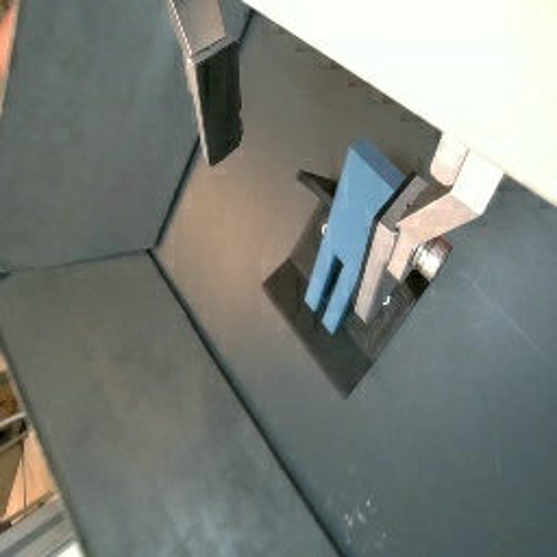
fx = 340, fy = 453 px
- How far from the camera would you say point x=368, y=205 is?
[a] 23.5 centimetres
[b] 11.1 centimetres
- [a]
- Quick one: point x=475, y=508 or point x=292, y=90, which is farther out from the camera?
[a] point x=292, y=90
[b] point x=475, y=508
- [a]
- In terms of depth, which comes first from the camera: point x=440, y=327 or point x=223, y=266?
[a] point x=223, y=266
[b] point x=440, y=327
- [b]
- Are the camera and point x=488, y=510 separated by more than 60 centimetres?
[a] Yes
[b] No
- [b]
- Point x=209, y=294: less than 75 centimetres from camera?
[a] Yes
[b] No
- [a]
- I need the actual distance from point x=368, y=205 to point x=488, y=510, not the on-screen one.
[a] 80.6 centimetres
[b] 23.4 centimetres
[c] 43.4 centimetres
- [b]
